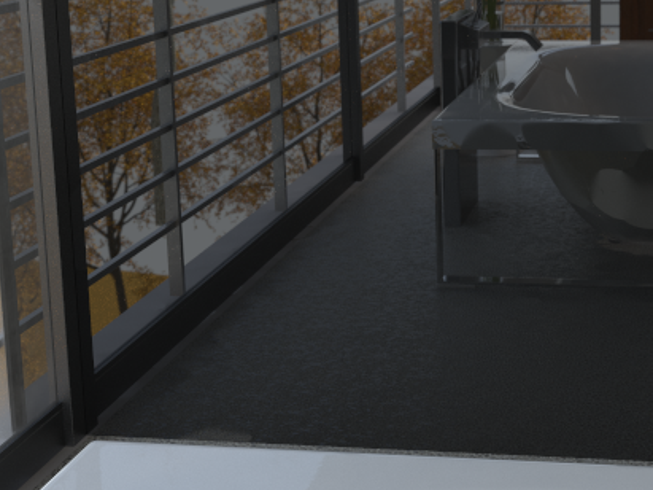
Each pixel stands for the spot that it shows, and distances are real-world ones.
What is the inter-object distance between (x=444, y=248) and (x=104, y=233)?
742 millimetres

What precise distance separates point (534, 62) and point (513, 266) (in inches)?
16.7

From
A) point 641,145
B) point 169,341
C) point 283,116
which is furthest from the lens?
point 169,341

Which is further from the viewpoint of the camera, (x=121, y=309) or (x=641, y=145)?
(x=121, y=309)

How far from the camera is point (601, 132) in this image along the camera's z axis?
2.76 meters

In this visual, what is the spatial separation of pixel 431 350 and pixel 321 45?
2.22 ft

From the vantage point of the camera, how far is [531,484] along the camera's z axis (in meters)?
1.65

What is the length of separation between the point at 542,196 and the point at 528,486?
1252 millimetres

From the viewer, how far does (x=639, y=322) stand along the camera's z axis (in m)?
2.84

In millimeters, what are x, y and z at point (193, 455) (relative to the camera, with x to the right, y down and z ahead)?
(-162, 258, 1796)

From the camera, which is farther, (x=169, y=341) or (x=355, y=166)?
(x=169, y=341)

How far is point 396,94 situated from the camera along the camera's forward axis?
2.85 meters

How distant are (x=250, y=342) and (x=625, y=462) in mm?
830

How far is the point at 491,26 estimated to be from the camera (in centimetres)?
277

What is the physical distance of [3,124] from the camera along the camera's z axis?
21.4ft

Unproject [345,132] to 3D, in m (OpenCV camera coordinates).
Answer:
(0.04, -0.23, 2.90)

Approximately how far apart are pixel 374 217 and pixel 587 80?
528 millimetres

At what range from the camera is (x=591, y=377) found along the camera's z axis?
9.52 ft

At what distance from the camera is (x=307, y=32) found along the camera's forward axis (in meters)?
2.87

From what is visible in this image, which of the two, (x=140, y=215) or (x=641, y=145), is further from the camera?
(x=140, y=215)

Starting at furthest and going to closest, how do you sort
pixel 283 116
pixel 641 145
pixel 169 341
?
1. pixel 169 341
2. pixel 283 116
3. pixel 641 145

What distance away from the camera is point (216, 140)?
2975 millimetres

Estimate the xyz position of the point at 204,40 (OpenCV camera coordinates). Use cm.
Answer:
(-25, -42, 293)
